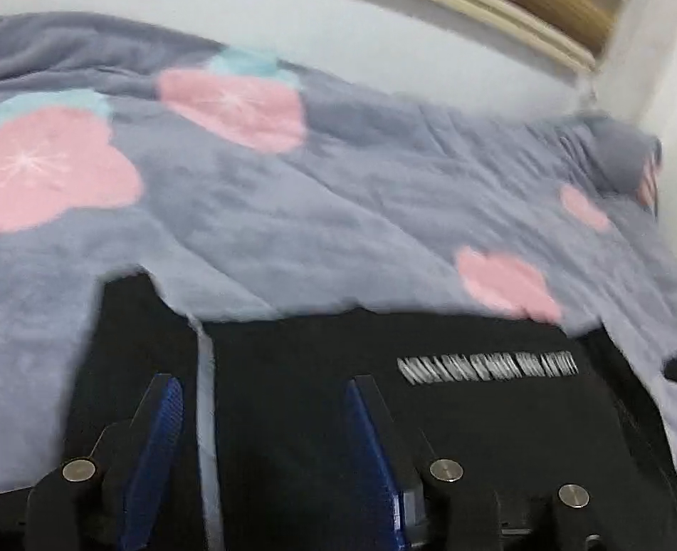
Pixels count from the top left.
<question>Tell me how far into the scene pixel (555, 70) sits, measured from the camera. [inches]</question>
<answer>I'd say 33.6 inches.</answer>
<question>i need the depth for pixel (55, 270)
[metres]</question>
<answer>Roughly 0.287 metres from the viewpoint.</answer>
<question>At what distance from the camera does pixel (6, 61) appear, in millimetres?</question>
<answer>427 millimetres, roughly.</answer>
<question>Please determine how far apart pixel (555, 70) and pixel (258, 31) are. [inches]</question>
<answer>Looks like 26.7 inches.</answer>
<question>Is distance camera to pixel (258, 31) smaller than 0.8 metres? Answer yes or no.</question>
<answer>Yes.</answer>
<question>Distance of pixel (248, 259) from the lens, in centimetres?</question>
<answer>The camera is 38.6 centimetres from pixel (248, 259).</answer>
